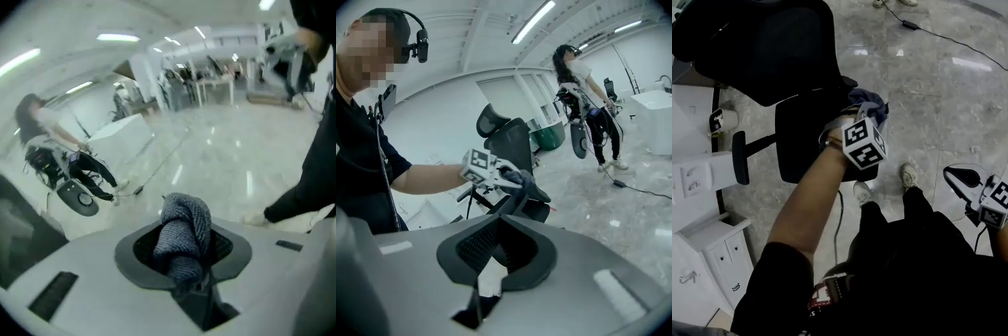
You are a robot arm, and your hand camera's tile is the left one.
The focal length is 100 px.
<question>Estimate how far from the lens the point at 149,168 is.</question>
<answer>The depth is 1491 mm.</answer>
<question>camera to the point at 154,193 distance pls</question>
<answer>The point at 154,193 sits about 1148 mm away.</answer>
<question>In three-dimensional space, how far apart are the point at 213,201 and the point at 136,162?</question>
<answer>Best guess: 1388 mm.</answer>
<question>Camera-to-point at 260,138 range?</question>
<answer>I'd say 1079 mm.</answer>
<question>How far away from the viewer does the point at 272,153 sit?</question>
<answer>About 846 mm from the camera.</answer>
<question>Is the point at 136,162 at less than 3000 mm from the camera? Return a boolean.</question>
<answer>True</answer>
